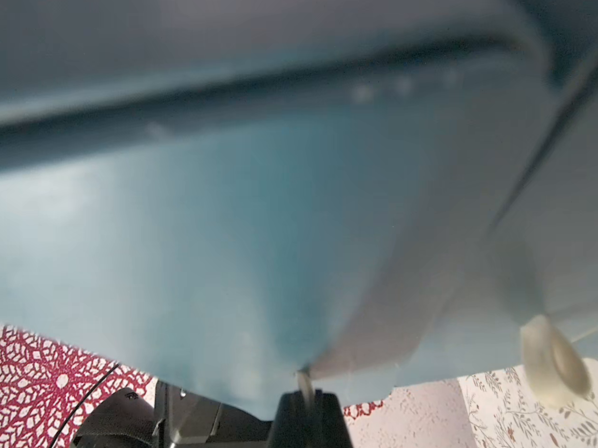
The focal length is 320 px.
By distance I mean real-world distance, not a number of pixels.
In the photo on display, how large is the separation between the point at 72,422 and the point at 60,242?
79.1cm

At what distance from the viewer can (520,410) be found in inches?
12.71

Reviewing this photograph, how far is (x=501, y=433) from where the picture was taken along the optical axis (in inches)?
14.63

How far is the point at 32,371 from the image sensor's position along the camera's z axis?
66.6 cm

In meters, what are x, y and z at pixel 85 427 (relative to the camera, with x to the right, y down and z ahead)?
(-0.177, 0.159, 0.268)

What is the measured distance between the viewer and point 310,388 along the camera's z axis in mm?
91

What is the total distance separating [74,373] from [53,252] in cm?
79.3

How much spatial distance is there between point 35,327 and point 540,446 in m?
0.410

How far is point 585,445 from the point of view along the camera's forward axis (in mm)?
236

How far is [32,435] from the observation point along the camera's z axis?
62.1cm

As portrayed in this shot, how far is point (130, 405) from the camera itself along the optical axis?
27.8 cm

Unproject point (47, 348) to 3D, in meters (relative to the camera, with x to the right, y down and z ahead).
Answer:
(-0.525, 0.245, 0.679)

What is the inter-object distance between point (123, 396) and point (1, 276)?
295 mm

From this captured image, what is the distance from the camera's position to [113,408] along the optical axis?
0.895ft

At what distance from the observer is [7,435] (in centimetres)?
62.6

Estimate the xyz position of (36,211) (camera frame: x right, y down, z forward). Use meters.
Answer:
(-0.032, -0.001, 0.040)
